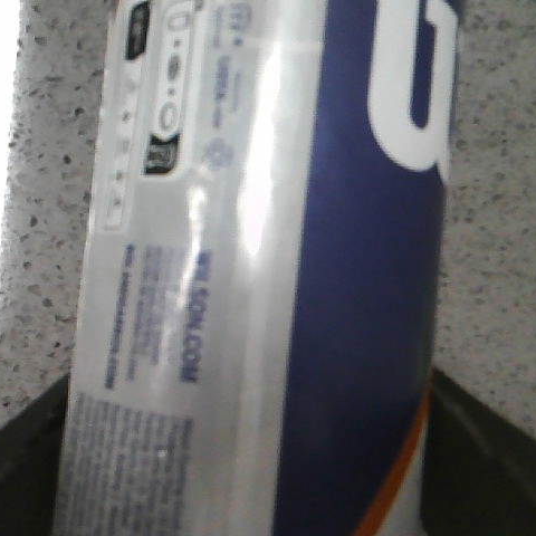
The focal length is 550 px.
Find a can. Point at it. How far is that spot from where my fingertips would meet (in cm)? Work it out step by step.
Where the fingertips would meet: at (245, 404), depth ≈ 11.7 cm
Can: at (249, 393), depth ≈ 7.3 cm
Ahead = object depth - fingertip depth = 7.3 - 11.7 = -4.4 cm
Right of the fingertips ≈ 0.0 cm
Down from the fingertips ≈ -1.4 cm
Straight-line distance = √(ahead² + right² + down²) = √((-4.4)² + 0.0² + (-1.4)²) = 4.6 cm
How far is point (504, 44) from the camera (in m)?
0.17
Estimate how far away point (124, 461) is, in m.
0.07
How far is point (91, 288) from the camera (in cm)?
8.3
